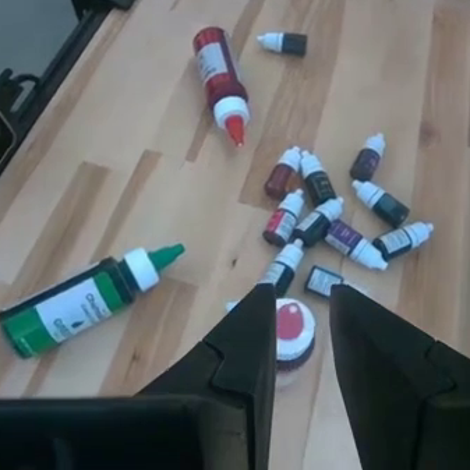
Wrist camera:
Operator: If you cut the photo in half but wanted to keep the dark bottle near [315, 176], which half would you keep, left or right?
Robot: right
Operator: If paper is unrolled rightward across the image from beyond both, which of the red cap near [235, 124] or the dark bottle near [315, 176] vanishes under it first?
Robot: the red cap
